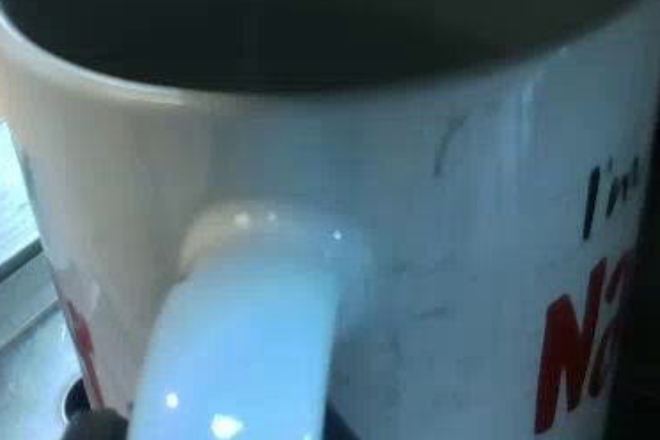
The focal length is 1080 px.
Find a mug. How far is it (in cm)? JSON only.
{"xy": [412, 197], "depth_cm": 10.5}
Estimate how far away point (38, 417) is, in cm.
20.1
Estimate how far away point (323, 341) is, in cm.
9.4
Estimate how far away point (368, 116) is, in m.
0.099
